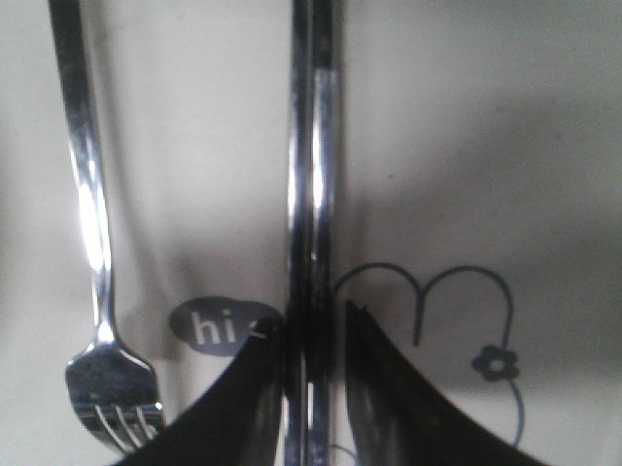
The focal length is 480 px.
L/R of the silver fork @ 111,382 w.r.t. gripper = left
